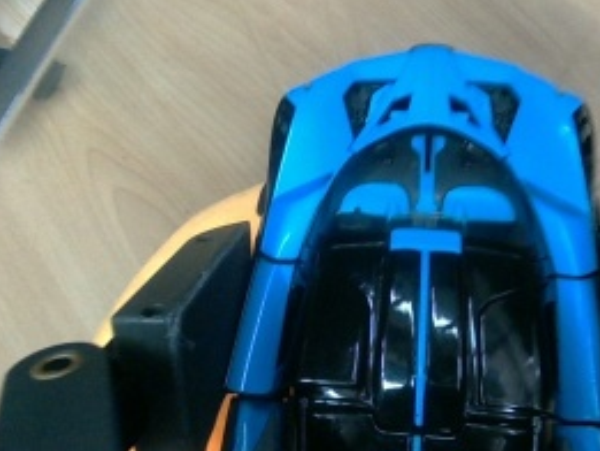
Judge whether the blue toy car at pixel (x=424, y=270) lies more than 3.9 centimetres away from the camera. True or false?

True

distance from camera to the surface at (x=67, y=49)? [centimeters] No need to be exact. Write numbers in words.

Twenty-nine centimetres

What is the direct line distance between the surface at (x=580, y=367) and the blue toy car at pixel (x=424, y=270)? [centimeters] No need to be exact. Write numbers in words.

Three centimetres

From the camera, how far is the surface at (x=534, y=185)? [centimeters] No need to be exact. Write numbers in words.

Eight centimetres

